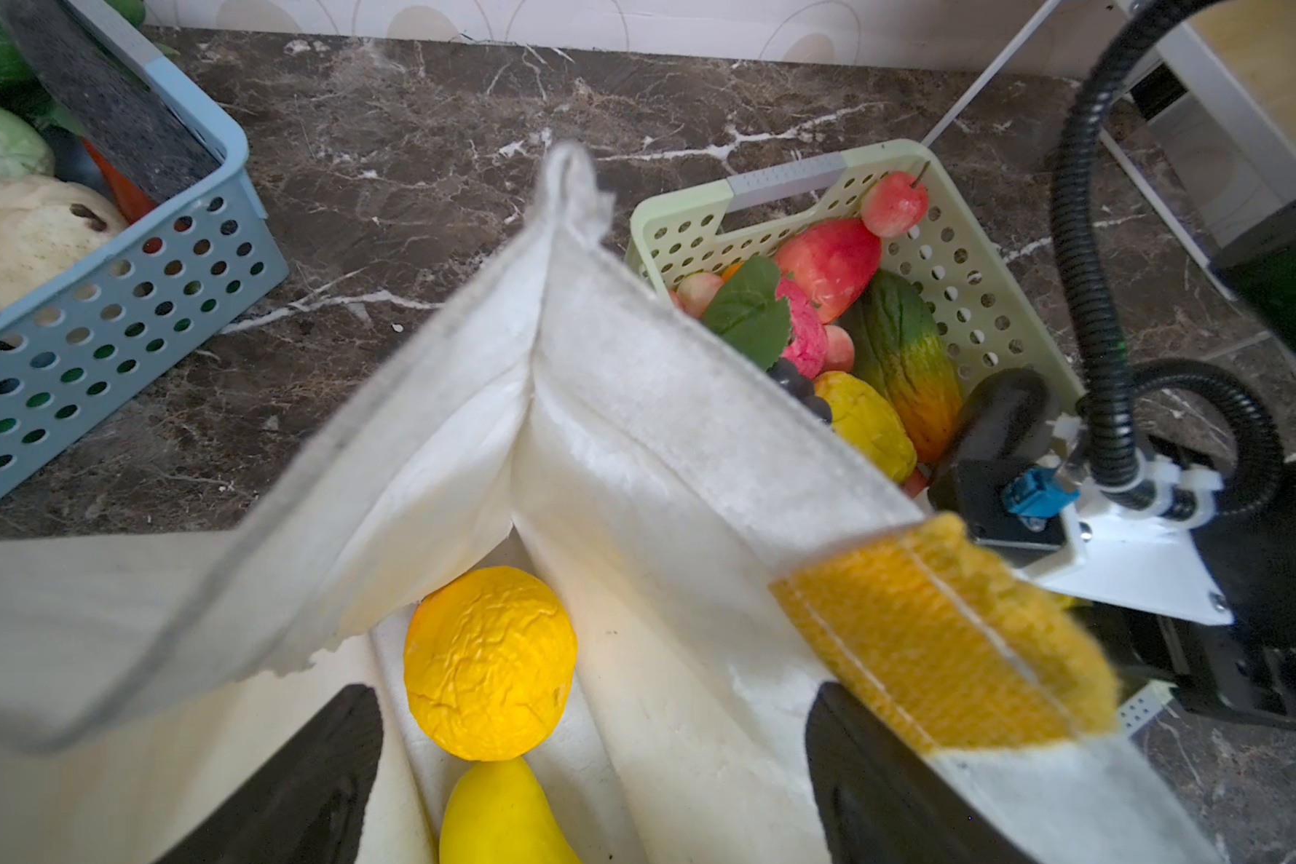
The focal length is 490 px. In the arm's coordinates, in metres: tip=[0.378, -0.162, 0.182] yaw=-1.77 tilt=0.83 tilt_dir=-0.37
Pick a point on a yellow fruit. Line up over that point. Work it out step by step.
Yellow fruit: pixel (504, 820)
Where the gripper would land: (539, 675)
Offset right in the picture ≈ -0.011 m
Offset up in the picture ≈ -0.051 m
Picture right, in the arm's axes = (cos(yaw), sin(yaw)) = (cos(-1.77), sin(-1.77)) = (-0.198, -0.980)
Picture up, in the arm's axes = (-sin(yaw), cos(yaw)) = (0.980, -0.198)
Move = offset right × picture right + offset up × picture up = -0.011 × (-0.198, -0.980) + (-0.051) × (0.980, -0.198) = (-0.048, 0.021) m
Target = tip + move = (0.378, -0.162) + (-0.048, 0.021) = (0.330, -0.141) m
Distance to move = √((-0.048)² + 0.021²) = 0.052 m
Lined up already (within 0.02 m)? 0.052 ≥ 0.02, so no
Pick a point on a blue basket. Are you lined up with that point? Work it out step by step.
Blue basket: pixel (89, 325)
Where the gripper would land: (539, 675)
Offset right in the picture ≈ -0.194 m
Offset up in the picture ≈ 0.130 m
Picture right, in the arm's axes = (cos(yaw), sin(yaw)) = (cos(-1.77), sin(-1.77)) = (-0.198, -0.980)
Picture up, in the arm's axes = (-sin(yaw), cos(yaw)) = (0.980, -0.198)
Move = offset right × picture right + offset up × picture up = -0.194 × (-0.198, -0.980) + 0.130 × (0.980, -0.198) = (0.166, 0.164) m
Target = tip + move = (0.378, -0.162) + (0.166, 0.164) = (0.544, 0.002) m
Distance to move = √(0.166² + 0.164²) = 0.233 m
Lined up (within 0.02 m)? 0.233 ≥ 0.02, so no
